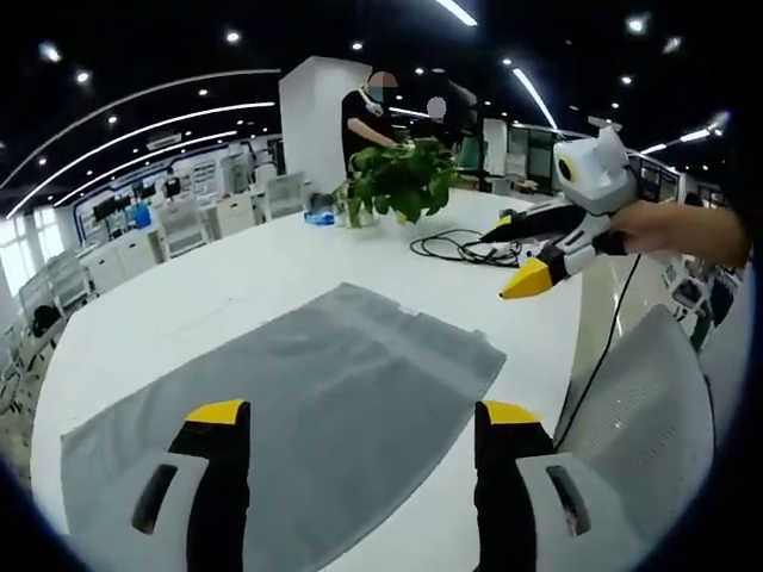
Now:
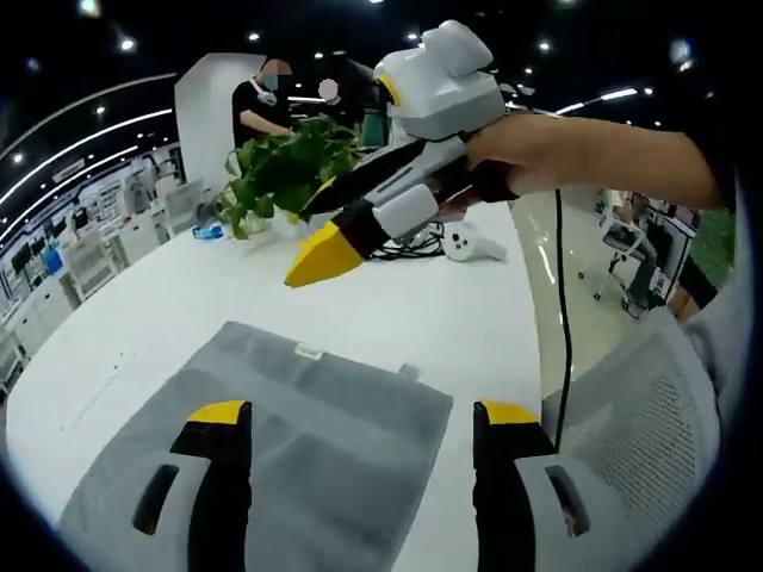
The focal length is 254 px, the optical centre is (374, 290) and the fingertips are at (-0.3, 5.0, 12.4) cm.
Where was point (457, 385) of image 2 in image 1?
[512, 349]
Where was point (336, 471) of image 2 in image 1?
[416, 384]
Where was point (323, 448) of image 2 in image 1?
[410, 368]
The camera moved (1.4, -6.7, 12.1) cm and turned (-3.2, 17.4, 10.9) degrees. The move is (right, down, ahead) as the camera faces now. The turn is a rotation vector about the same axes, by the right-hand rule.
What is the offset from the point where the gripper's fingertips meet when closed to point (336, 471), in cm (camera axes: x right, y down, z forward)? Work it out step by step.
Same point in image 1: (416, 384)
Lens distortion: too large to triangulate
Depth: about 18.1 cm
Right of the camera: about -3.3 cm
Down from the camera: about 16.1 cm
From the fingertips = (right, down, depth) - fingertips = (-3.3, 16.1, 18.1) - (-0.3, 5.0, 12.4) = (-3.0, 11.1, 5.7) cm
Between the fingers? no
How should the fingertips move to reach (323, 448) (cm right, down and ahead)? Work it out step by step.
Same point in image 1: (410, 368)
Lens distortion: too large to triangulate
Depth: about 20.1 cm
Right of the camera: about -4.8 cm
Down from the camera: about 14.9 cm
From the fingertips = (right, down, depth) - fingertips = (-4.8, 14.9, 20.1) - (-0.3, 5.0, 12.4) = (-4.5, 9.9, 7.7) cm
Between the fingers? no
